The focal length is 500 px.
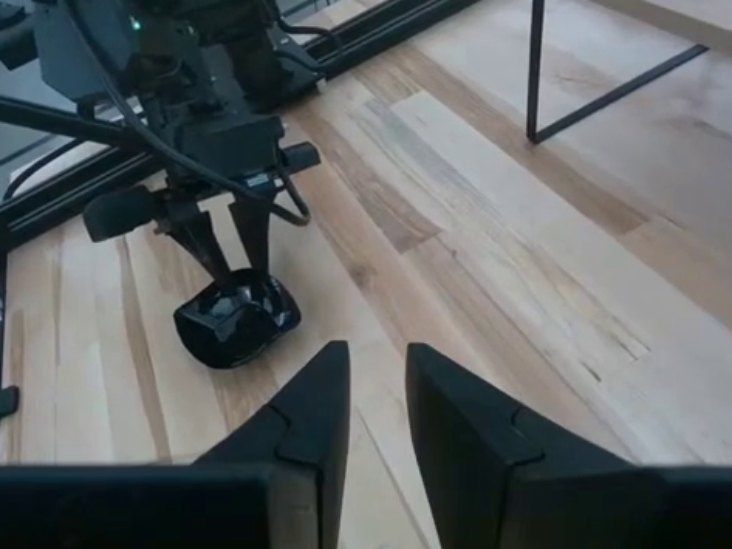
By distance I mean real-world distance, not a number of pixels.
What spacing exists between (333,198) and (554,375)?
24.6 centimetres

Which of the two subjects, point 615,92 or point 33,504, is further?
point 615,92

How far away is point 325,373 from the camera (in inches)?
3.47

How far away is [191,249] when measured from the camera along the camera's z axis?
0.379m

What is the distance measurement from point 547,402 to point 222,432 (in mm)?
217

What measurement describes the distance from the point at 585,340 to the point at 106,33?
0.342 meters

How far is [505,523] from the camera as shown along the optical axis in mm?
62

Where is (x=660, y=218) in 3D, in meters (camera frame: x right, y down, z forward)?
(0.209, -0.040, 0.374)

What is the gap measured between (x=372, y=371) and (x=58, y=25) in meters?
0.286

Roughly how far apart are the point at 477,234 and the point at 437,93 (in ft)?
0.652

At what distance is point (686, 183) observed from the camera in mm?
387

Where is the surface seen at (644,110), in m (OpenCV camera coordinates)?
(0.234, -0.138, 0.442)

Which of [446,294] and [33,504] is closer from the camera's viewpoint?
[33,504]

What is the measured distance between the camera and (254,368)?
1.238 ft

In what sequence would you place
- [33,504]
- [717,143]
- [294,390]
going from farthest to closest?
[717,143], [294,390], [33,504]

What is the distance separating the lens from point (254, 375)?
0.373m

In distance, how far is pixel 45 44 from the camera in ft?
0.906

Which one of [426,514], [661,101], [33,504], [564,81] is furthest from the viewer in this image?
[564,81]

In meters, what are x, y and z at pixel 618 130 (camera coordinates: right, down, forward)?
(0.209, -0.120, 0.436)

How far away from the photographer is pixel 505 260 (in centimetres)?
38.4

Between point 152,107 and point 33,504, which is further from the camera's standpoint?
point 152,107

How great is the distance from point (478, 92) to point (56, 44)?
0.376m

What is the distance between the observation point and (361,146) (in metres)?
0.505
